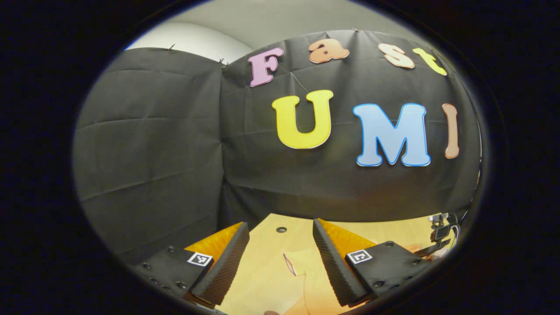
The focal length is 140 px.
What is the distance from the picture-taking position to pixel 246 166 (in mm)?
900

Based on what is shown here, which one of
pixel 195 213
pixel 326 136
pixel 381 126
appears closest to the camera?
pixel 381 126

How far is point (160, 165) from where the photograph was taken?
0.566 m

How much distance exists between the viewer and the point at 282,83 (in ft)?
2.223

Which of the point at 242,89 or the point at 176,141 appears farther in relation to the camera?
the point at 242,89

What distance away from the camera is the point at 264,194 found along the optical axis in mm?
865

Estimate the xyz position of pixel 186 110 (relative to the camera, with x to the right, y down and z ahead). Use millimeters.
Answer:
(-602, -367, 688)

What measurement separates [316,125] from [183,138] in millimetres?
772

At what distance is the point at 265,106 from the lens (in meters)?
0.758

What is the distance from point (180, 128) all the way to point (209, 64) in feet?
2.138

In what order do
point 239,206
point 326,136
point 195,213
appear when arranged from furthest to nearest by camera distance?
point 239,206
point 195,213
point 326,136

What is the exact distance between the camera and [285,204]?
31.76 inches

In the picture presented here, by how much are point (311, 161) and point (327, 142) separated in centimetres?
13.5

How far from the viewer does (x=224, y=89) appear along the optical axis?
888 mm

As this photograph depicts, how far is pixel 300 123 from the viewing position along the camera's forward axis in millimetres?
685

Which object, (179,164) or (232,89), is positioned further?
(232,89)

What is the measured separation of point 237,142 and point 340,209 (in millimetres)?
790

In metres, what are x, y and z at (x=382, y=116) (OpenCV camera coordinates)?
(0.444, -0.224, 0.464)

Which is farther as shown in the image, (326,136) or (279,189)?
(279,189)

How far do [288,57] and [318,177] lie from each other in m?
0.822

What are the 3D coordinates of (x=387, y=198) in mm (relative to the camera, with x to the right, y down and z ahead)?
(516, 205, 512)

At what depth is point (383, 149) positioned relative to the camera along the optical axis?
0.492 metres

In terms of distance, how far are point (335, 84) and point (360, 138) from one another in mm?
321
